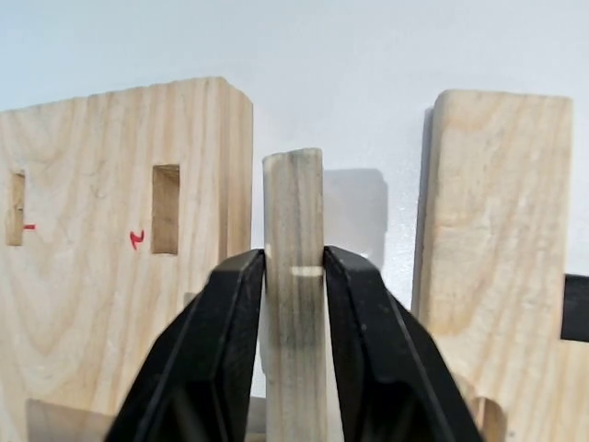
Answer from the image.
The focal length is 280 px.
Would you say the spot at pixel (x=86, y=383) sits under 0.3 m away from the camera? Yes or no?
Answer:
Yes.
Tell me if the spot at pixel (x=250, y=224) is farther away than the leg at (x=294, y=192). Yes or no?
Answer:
Yes.
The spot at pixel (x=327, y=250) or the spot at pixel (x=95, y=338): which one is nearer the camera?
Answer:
The spot at pixel (x=327, y=250) is closest.
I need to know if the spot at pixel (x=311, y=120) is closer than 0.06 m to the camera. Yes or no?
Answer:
No.
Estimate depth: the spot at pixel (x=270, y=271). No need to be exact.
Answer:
It's roughly 0.10 m from the lens.
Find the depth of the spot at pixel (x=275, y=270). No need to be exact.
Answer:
Maybe 0.10 m.
